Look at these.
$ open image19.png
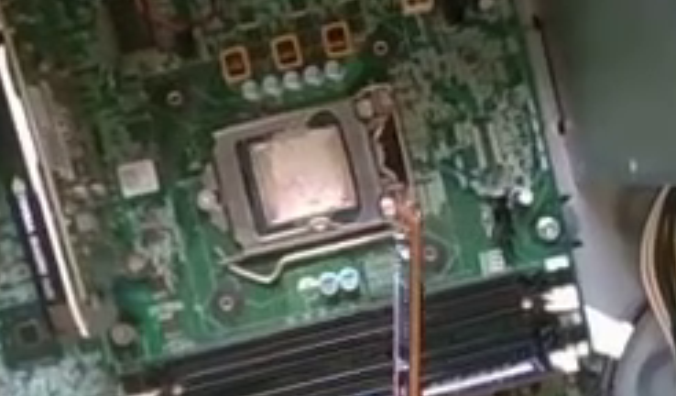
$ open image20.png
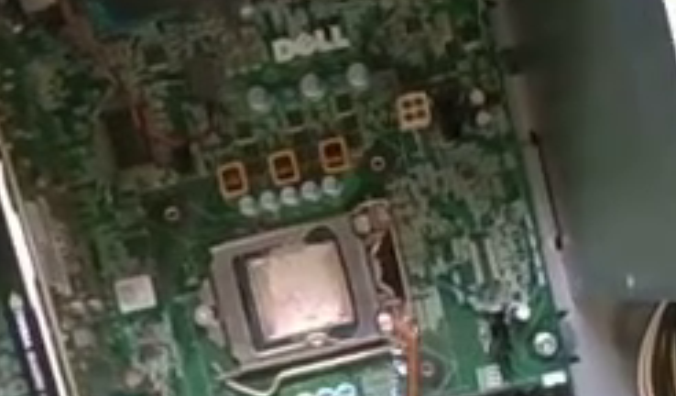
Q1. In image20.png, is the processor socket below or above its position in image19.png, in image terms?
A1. below

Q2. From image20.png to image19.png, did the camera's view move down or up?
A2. down

